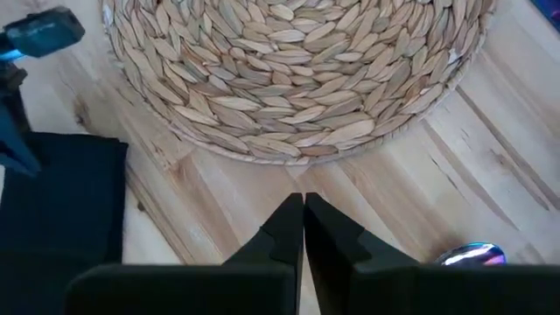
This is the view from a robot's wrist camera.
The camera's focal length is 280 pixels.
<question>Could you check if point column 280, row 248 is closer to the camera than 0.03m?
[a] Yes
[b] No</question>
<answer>[b]</answer>
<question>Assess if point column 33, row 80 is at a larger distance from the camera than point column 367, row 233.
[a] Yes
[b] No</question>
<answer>[a]</answer>
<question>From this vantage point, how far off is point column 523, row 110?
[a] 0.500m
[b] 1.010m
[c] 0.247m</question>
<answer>[c]</answer>
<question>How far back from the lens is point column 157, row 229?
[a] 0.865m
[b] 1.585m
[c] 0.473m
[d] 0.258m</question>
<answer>[d]</answer>
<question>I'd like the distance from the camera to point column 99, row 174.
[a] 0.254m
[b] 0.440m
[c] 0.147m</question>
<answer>[a]</answer>
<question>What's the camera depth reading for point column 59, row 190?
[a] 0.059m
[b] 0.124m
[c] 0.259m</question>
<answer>[c]</answer>
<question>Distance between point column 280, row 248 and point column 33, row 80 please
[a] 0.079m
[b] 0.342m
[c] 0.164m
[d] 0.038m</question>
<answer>[b]</answer>
